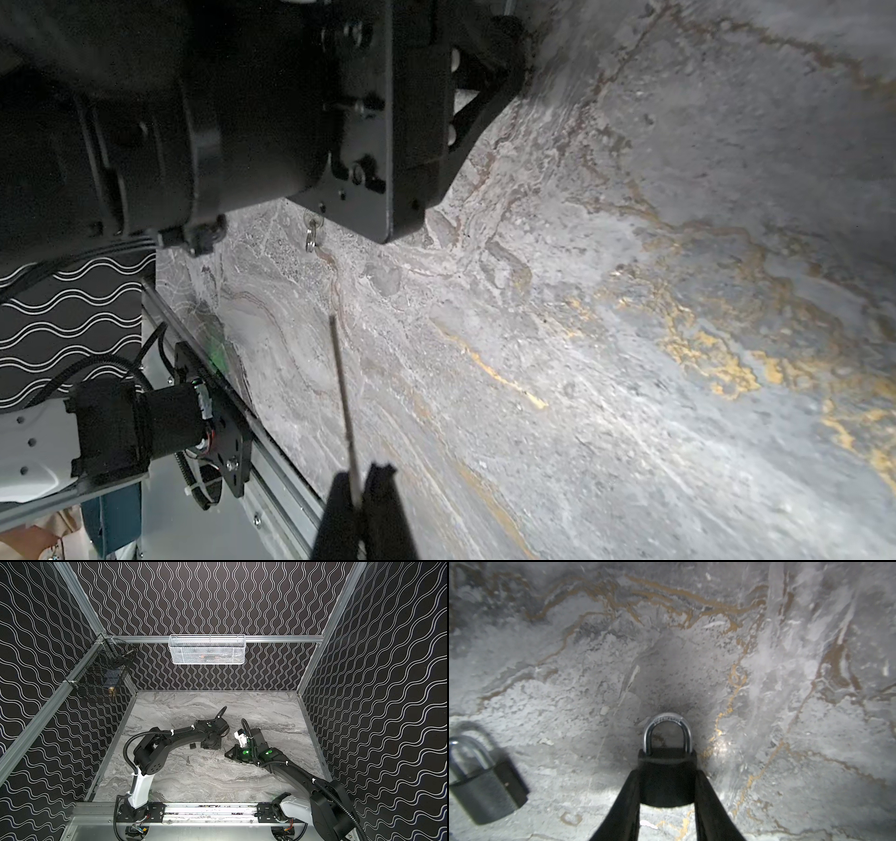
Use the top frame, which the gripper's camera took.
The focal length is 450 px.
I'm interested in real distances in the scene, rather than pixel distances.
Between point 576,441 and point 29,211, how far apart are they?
188mm

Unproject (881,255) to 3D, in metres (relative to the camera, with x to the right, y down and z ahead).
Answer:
(0.104, -0.007, 0.133)

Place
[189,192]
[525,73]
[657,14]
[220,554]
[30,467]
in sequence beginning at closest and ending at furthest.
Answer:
[189,192], [657,14], [525,73], [30,467], [220,554]

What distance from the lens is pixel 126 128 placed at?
0.259ft

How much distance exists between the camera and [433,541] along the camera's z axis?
249 mm

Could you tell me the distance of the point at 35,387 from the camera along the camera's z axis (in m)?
0.551

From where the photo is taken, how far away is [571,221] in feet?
0.593

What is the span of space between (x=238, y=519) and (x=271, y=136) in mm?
441

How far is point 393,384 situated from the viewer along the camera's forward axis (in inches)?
10.19

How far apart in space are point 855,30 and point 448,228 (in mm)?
141

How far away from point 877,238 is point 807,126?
0.031m

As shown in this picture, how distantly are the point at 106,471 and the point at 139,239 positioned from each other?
372 mm

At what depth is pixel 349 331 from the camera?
0.281 m

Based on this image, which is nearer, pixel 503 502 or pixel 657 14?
pixel 657 14

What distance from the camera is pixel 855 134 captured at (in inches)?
5.19

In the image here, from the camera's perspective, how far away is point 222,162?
0.095 m

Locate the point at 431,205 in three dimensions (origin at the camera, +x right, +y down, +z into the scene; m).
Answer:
(-0.006, -0.020, 0.124)

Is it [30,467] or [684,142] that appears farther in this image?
[30,467]

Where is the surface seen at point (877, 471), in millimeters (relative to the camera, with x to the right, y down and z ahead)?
(105, 44, 139)

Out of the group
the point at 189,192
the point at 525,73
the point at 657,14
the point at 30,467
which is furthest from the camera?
the point at 30,467

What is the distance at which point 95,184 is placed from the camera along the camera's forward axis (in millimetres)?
78

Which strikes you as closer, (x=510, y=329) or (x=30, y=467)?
(x=510, y=329)

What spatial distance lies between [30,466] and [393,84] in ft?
1.289
